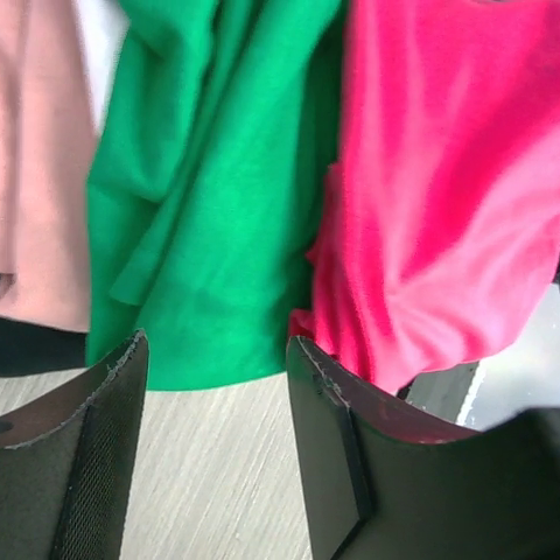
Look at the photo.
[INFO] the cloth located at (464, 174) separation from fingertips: 11.4 centimeters.
